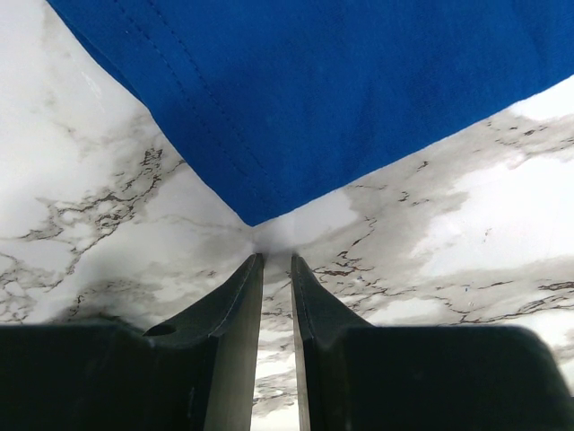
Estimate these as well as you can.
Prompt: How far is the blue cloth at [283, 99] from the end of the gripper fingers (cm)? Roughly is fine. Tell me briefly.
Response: Distance from the fingertips to the blue cloth: 7 centimeters.

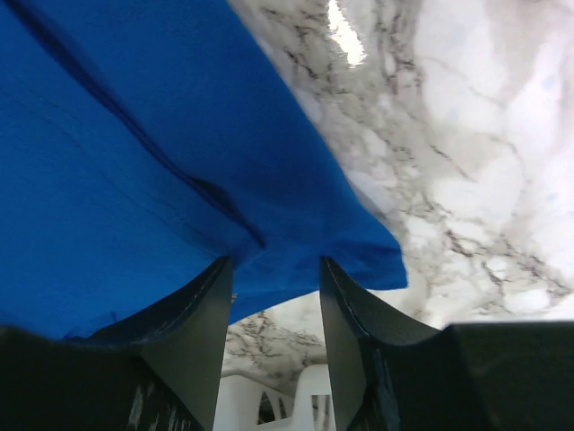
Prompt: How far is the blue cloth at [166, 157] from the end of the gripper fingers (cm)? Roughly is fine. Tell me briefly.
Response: Distance from the fingertips to the blue cloth: 6 centimeters.

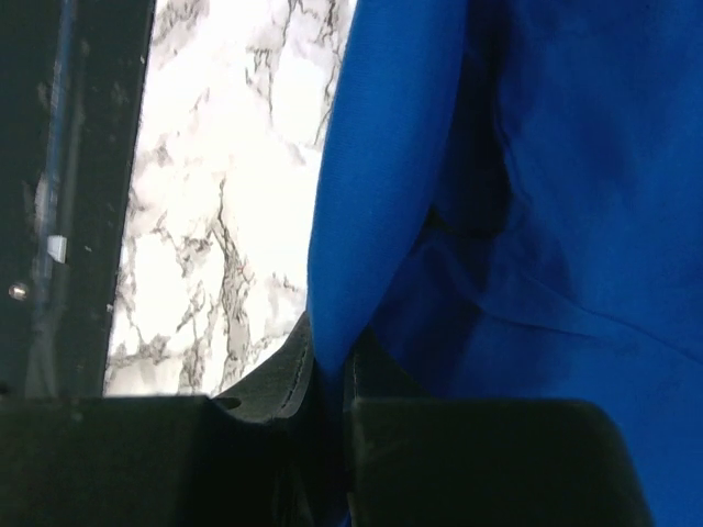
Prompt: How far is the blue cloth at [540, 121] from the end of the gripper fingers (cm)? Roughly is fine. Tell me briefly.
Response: Distance from the fingertips to the blue cloth: 9 centimeters.

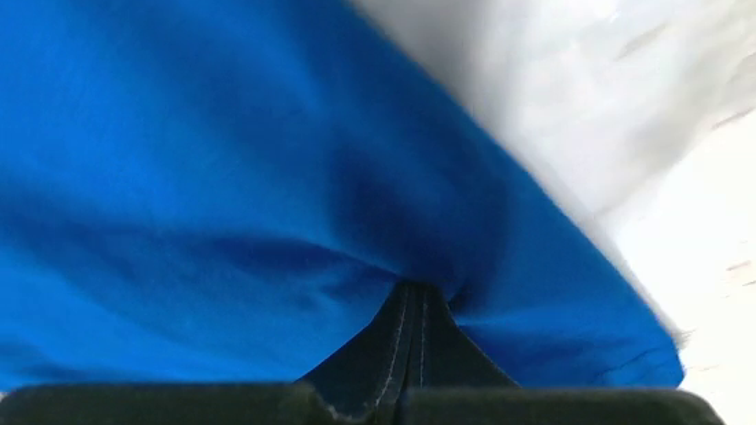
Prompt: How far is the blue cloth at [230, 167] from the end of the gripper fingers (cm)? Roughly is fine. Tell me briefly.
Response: Distance from the fingertips to the blue cloth: 6 centimeters.

